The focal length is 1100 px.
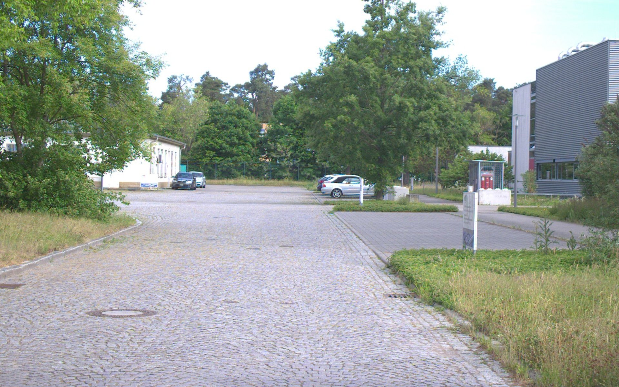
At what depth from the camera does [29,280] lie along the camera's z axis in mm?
16336

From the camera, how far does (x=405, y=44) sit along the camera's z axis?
190 ft

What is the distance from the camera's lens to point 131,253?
22.1m

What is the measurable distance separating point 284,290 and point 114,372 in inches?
272

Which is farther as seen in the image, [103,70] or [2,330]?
[103,70]

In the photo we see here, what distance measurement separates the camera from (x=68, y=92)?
29595mm

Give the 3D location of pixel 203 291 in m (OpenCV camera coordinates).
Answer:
(-1.42, 1.38, 15.07)

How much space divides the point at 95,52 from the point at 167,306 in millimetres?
14744

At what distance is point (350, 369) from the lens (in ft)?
29.4

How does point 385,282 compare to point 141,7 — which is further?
point 141,7

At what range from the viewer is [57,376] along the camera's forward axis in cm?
843

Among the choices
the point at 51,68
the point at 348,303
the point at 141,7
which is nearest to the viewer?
the point at 348,303

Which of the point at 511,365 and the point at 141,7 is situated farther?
the point at 141,7

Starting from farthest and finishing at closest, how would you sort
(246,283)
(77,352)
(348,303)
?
(246,283) > (348,303) > (77,352)

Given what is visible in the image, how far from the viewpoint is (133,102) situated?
2858 centimetres

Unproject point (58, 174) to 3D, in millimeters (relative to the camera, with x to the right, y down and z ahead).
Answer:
(-6269, -375, 27822)

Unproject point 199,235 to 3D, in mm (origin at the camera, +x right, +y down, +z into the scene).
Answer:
(-2747, 1151, 28099)

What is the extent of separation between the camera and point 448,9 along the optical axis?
56631 mm

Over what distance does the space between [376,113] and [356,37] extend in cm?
435

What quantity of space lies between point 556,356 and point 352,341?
9.06 feet

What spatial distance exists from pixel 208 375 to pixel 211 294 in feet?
20.3

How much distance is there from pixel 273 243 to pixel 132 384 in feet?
57.1

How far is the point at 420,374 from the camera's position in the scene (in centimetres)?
870
